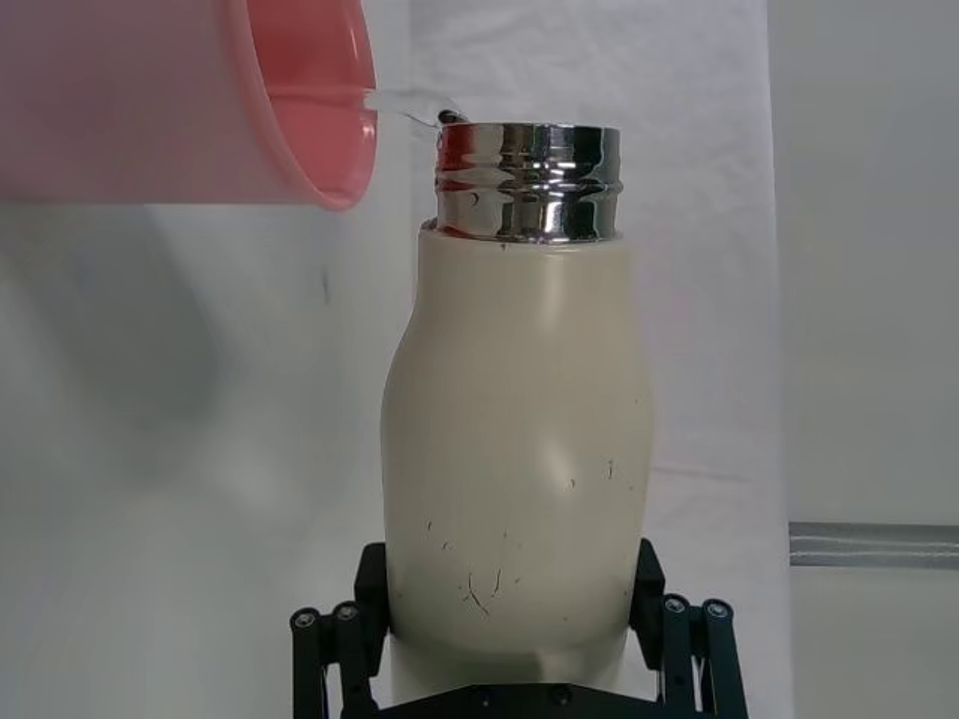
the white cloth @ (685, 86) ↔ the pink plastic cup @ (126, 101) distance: 50.3 cm
